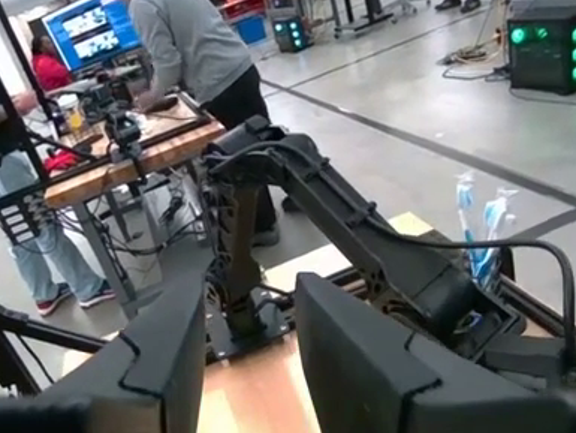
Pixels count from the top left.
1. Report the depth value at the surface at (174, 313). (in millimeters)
80 mm
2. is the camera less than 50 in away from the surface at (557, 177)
No
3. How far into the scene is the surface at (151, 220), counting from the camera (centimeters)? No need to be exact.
283 cm
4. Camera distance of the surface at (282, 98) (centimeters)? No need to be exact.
499 cm
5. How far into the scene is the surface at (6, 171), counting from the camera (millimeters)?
1874 mm
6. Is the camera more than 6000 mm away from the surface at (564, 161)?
No
